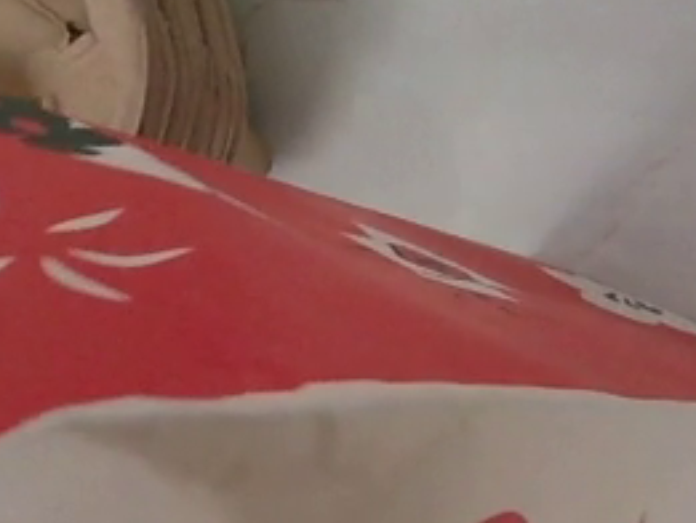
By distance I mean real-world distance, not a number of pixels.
Q: distance between the point at [30, 300] and the point at [340, 340]? Tell me briefly.
Answer: It comes to 0.024m.
Can you tell me which is farther away, the point at [134, 100] or the point at [30, 300]? Tell me briefly.
Answer: Farther: the point at [134, 100]
Depth ordering question: the point at [518, 372] in front of the point at [569, 188] relative to the camera? Answer yes or no.
Answer: Yes.
Find the distance between the point at [620, 444] and the camera. Tell me briefly.
Answer: Depth: 0.104m.
